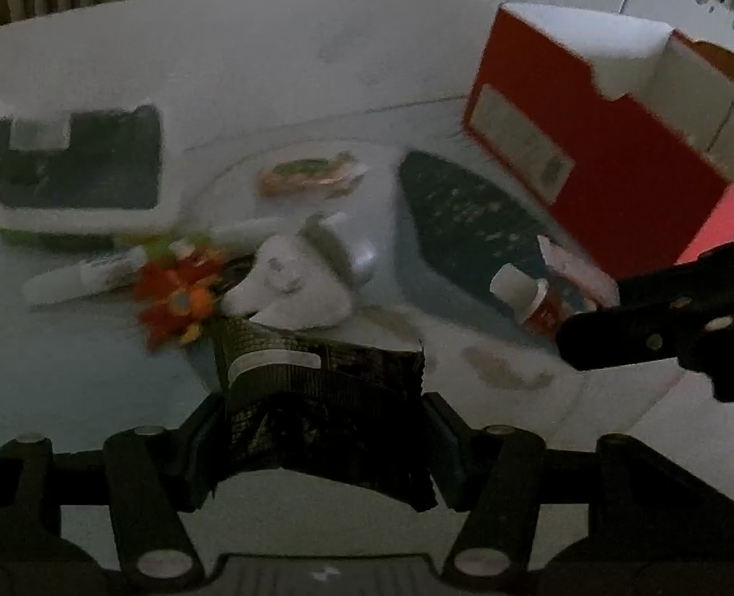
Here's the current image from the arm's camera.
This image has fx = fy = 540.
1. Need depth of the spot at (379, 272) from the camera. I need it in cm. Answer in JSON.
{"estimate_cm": 29.2}
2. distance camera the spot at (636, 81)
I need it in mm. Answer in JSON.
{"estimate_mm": 479}
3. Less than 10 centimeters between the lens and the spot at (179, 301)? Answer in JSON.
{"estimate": false}
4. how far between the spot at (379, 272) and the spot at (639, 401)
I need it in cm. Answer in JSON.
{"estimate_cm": 16.4}
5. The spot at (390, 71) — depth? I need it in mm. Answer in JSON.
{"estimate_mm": 449}
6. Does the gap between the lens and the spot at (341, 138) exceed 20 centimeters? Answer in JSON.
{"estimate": true}
